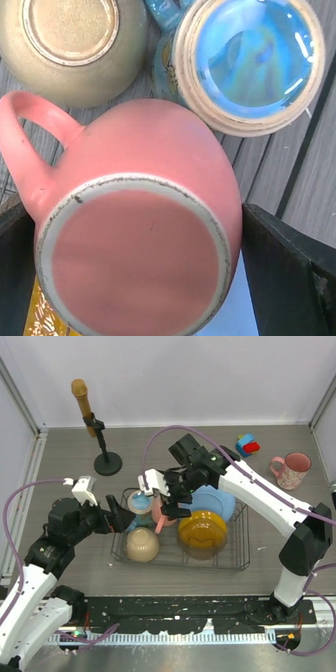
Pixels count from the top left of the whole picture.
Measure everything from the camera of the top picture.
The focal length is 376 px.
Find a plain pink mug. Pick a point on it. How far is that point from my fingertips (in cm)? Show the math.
Where the fingertips would meet: pixel (140, 209), depth ≈ 14.9 cm
Plain pink mug: pixel (143, 217), depth ≈ 10.4 cm
Ahead = object depth - fingertip depth = 10.4 - 14.9 = -4.5 cm
Right of the fingertips ≈ 0.2 cm
Down from the fingertips ≈ -0.3 cm
Distance = sqrt(ahead^2 + right^2 + down^2) = sqrt((-4.5)^2 + 0.2^2 + (-0.3)^2) = 4.5 cm
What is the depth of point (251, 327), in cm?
19.5
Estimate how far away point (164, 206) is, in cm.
10.2
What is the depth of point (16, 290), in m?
0.114
